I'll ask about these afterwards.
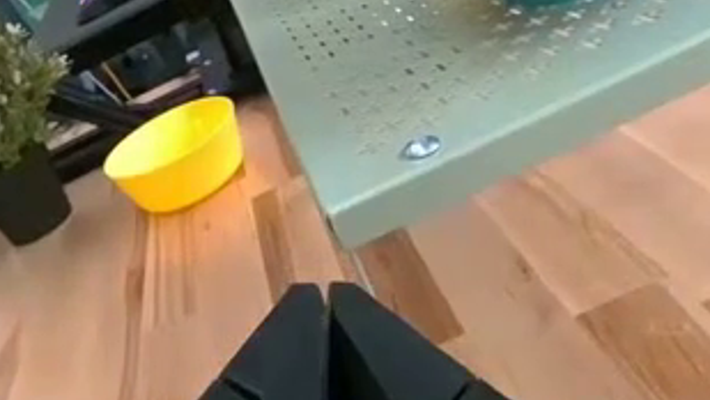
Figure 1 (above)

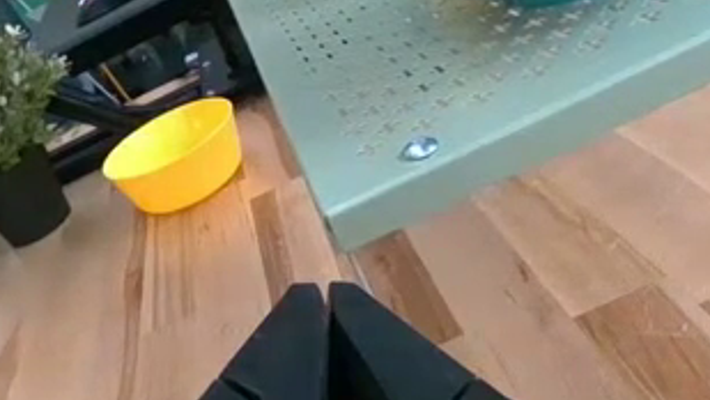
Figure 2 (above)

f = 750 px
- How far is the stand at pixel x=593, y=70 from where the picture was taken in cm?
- 19.0 centimeters.
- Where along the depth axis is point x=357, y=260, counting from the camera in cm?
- 43.8 centimeters.
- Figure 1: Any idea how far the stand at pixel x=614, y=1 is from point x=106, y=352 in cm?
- 36.5 centimeters.
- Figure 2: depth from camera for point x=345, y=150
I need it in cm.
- 20.5 centimeters.
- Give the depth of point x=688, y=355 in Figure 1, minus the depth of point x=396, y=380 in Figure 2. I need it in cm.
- 22.9 centimeters.
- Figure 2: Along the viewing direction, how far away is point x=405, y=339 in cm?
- 8.5 centimeters.
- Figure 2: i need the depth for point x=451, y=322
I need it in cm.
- 36.7 centimeters.
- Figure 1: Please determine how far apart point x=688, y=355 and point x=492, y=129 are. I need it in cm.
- 17.1 centimeters.
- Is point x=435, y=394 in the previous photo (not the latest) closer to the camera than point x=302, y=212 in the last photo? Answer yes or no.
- Yes.
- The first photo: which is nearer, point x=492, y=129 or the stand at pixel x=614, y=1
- Point x=492, y=129.
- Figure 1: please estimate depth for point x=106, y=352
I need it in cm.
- 45.7 centimeters.
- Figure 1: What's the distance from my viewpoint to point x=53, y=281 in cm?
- 57.3 centimeters.
